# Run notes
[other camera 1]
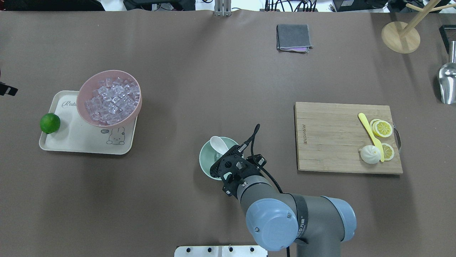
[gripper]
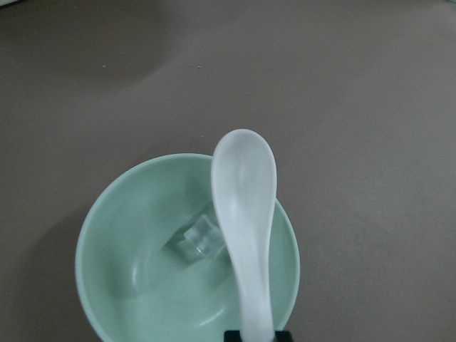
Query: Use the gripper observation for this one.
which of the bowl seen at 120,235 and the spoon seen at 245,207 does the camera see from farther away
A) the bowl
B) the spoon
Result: A
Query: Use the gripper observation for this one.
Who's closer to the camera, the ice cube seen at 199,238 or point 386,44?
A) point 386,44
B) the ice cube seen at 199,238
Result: B
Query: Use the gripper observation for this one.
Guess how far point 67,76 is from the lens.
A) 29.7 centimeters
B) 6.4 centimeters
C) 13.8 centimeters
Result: A
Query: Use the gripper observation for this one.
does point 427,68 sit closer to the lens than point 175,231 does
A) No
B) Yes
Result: A
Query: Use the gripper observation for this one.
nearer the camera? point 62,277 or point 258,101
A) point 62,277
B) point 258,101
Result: A
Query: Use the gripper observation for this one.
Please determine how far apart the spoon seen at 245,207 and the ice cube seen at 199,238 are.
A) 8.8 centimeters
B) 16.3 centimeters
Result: A
